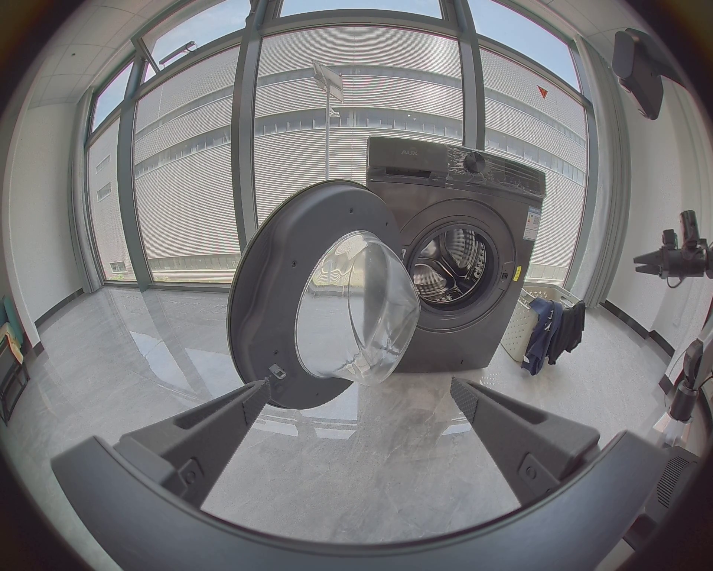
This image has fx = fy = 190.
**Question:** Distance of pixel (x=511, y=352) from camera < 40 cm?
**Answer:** No

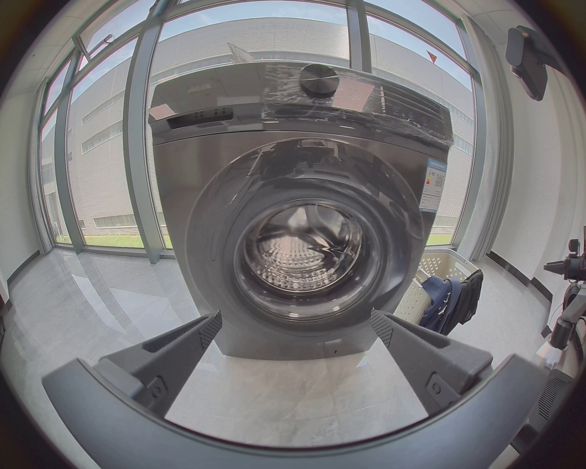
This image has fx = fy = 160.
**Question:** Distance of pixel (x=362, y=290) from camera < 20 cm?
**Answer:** No

